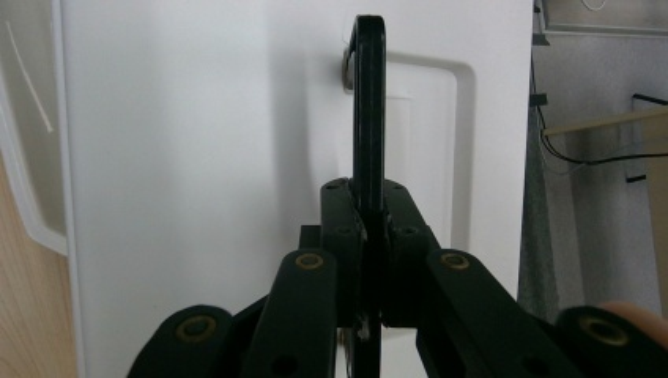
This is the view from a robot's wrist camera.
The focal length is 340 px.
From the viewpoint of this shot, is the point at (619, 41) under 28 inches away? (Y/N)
N
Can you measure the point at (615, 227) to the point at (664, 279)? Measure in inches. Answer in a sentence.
The straight-line distance between the point at (615, 227) and the point at (664, 279) is 20 inches.
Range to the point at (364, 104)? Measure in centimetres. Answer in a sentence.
The point at (364, 104) has a depth from the camera of 8 centimetres.
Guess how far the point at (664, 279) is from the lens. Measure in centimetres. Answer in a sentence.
The point at (664, 279) appears at a camera distance of 110 centimetres.
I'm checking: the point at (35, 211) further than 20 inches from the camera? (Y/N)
N
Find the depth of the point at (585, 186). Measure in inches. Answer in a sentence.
Seen from the camera, the point at (585, 186) lies at a depth of 58 inches.
